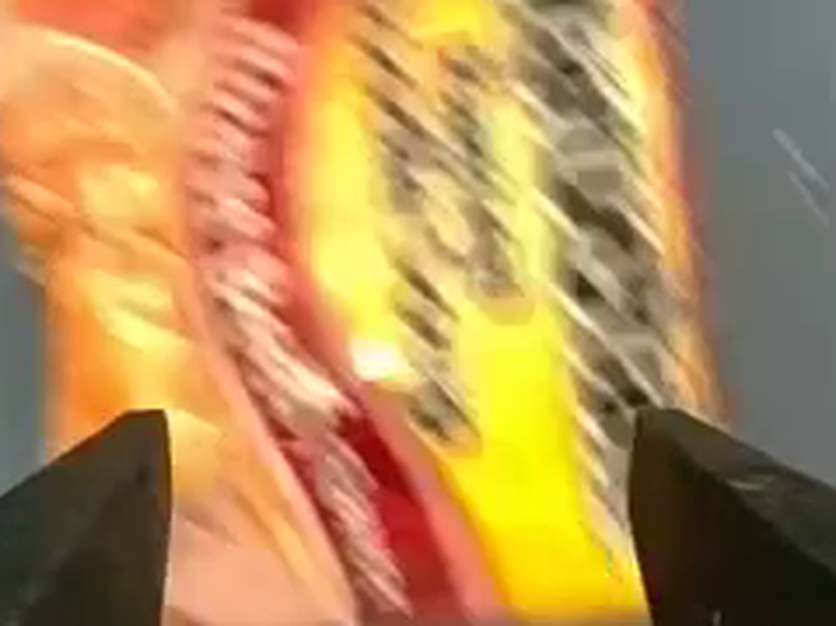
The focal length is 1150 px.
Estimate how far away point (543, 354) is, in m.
0.146
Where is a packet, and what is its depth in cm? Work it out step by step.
Pixel: (344, 180)
Opposite edges: (21, 271), (682, 171)
Size in pixels = sqrt((682 - 21)**2 + (271 - 171)**2) = 669 px
True size ~ 9.3 cm
Depth = focal length * true size / size in pixels = 1150 * 9.3 / 669 = 16.0 cm
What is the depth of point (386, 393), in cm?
15.1
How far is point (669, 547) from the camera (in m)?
0.100
